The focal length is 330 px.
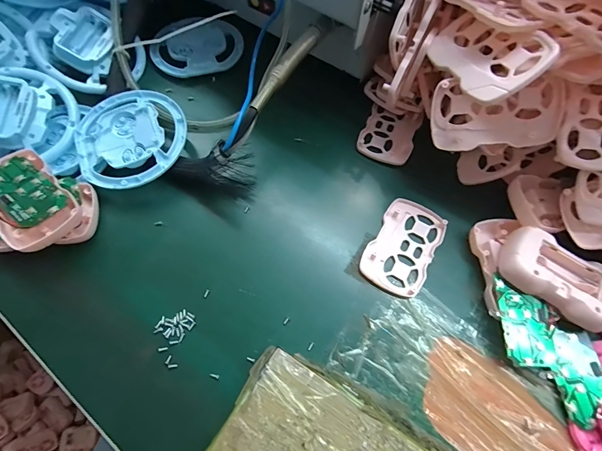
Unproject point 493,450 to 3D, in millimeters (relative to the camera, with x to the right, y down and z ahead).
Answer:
(138, 161, 234)

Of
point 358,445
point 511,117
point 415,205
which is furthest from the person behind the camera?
point 415,205

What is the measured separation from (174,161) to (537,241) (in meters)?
0.32

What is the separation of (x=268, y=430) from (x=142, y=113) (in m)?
0.29

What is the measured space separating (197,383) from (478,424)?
8.22 inches

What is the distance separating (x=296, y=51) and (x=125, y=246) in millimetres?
228

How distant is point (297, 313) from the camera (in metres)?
0.27

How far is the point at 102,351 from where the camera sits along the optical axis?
24.8cm

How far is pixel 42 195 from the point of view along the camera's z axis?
0.26 m

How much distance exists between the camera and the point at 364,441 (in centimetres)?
21.2

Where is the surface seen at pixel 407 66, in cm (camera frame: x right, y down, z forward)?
(8.8, -13.1, 26.9)

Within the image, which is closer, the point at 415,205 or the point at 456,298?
the point at 456,298

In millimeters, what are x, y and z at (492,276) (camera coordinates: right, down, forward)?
(156, 41, 265)

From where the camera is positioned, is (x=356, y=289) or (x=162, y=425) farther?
(x=356, y=289)

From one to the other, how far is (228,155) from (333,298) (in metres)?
0.15

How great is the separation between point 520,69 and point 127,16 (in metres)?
0.38

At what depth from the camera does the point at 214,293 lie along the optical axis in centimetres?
27.1

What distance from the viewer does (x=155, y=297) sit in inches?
10.46

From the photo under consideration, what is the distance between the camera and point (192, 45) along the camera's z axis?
0.40 metres

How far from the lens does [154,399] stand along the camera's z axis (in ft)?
0.77

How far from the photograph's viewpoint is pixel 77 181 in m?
0.29

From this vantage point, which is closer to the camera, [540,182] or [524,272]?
[524,272]

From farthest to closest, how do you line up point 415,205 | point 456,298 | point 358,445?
point 415,205 > point 456,298 > point 358,445
